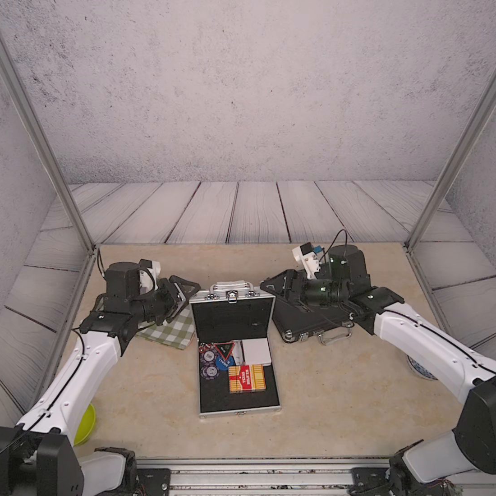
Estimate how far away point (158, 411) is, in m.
0.86
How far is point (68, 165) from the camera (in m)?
1.03
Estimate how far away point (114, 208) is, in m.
1.16
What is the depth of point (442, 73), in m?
0.84
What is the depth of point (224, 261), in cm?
118.7
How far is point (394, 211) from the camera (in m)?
1.17
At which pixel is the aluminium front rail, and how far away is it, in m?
(250, 489), 0.757 m
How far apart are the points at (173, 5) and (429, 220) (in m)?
0.98
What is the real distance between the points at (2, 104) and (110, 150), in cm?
26.8
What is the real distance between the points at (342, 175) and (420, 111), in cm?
25.7
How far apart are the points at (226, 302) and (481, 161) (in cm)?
79.4
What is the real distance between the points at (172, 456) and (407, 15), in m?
1.13
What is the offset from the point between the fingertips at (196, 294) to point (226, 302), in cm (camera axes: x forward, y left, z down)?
-1.1, -7.0, 1.8
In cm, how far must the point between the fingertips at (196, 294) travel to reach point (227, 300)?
7.7
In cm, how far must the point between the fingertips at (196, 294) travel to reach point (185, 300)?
9.3
